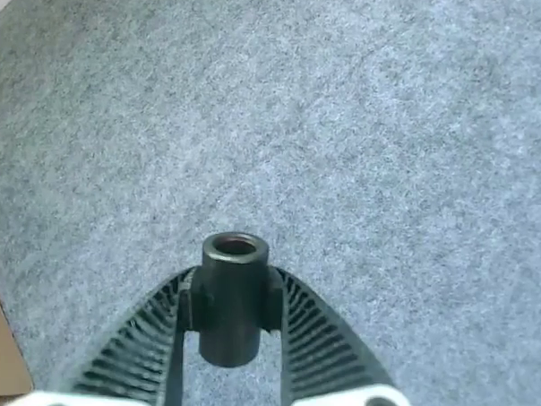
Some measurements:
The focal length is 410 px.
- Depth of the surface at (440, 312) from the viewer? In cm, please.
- About 16.1 cm.
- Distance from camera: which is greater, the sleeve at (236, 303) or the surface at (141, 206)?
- That's the surface at (141, 206).
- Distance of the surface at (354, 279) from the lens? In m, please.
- Looks like 0.176 m.
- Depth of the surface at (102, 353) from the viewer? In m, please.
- 0.087 m or so.
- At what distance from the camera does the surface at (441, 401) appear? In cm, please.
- Its depth is about 15.2 cm.
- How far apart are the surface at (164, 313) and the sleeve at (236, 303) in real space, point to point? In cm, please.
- About 2.0 cm apart.
